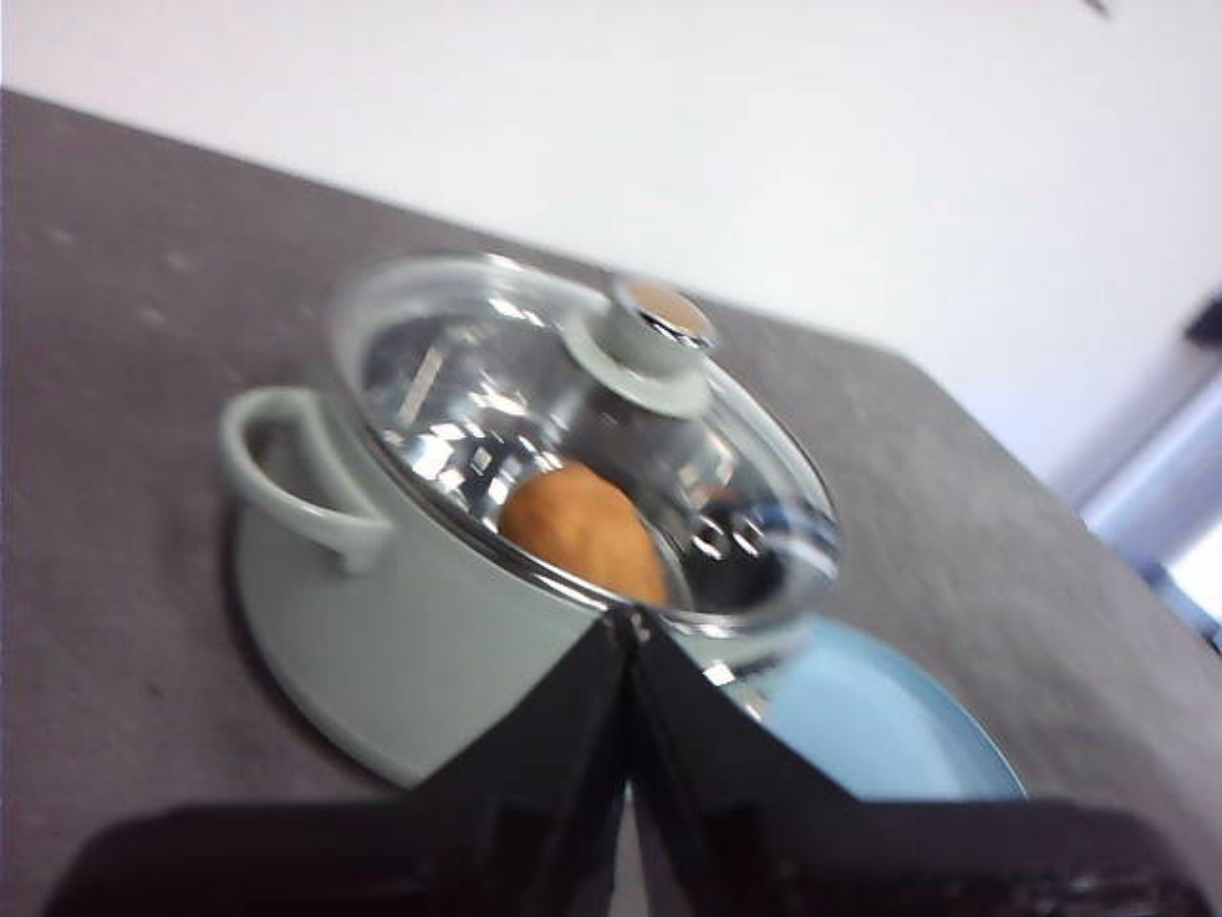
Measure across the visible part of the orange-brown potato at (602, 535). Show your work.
Physical span ~ 7.7 cm
Edge pixels: (518, 486), (663, 570)
Apparent span = sqrt((663 - 518)**2 + (570 - 486)**2) = 168 px
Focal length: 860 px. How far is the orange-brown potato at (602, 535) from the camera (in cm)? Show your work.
Distance from the camera = focal length * physical span / apparent span = 860 * 7.7 / 168 = 39.4 cm
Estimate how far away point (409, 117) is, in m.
0.769
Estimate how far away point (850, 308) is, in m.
1.107
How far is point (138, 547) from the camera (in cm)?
37.8
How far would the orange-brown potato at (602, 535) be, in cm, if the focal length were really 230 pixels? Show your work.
Distance from the camera = focal length * physical span / apparent span = 230 * 7.7 / 168 = 10.5 cm
